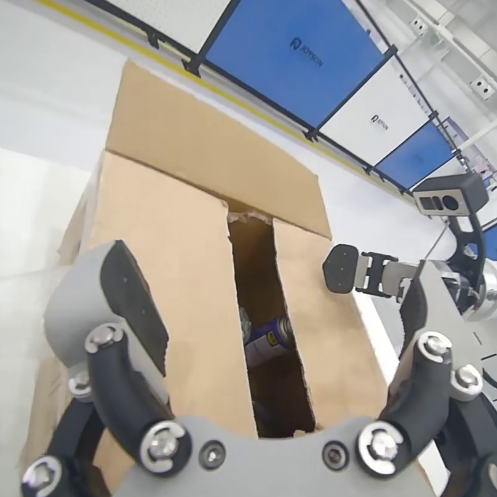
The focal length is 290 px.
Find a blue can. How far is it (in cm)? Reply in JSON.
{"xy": [271, 339], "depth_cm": 34.9}
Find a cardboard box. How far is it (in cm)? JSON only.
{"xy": [222, 220], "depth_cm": 28.6}
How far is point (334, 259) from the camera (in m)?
0.338
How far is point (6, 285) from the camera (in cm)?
27.1
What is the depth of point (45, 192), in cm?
34.3
